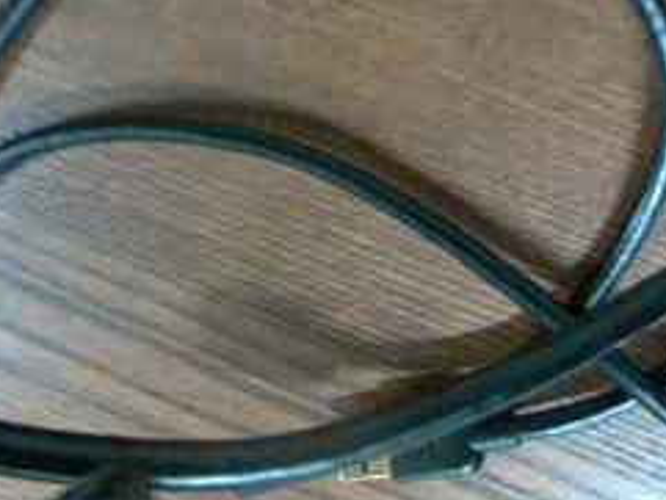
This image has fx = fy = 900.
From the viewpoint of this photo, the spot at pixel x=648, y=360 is 18.5 cm away.
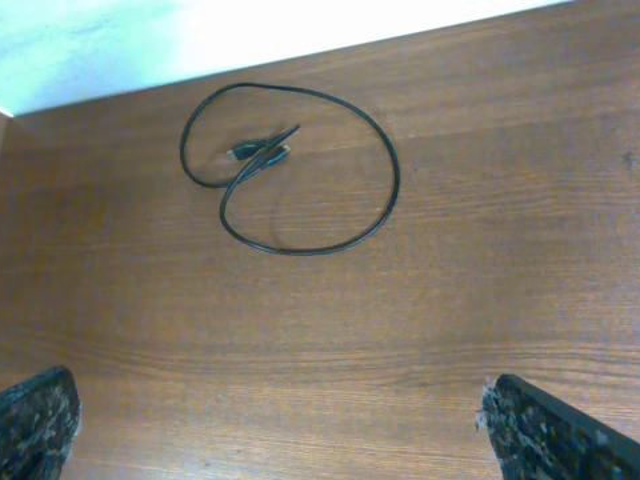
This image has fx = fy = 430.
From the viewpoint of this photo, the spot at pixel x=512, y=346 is 42.4 cm away.
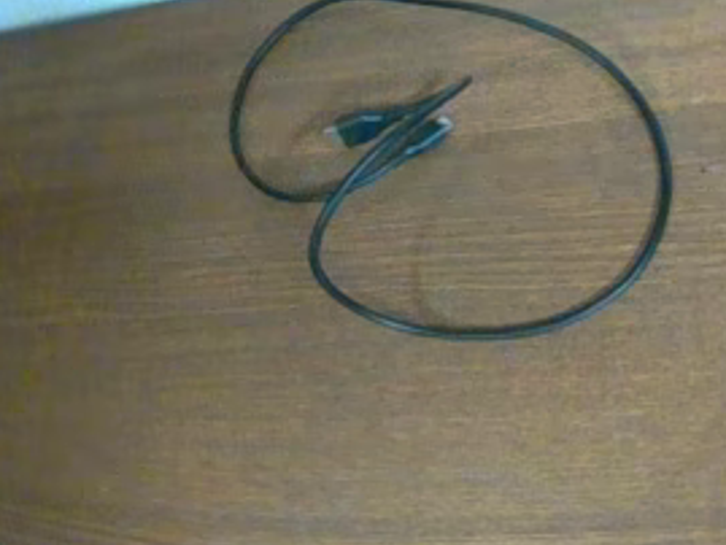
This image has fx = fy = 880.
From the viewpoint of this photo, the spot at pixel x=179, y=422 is 56.8 cm away.
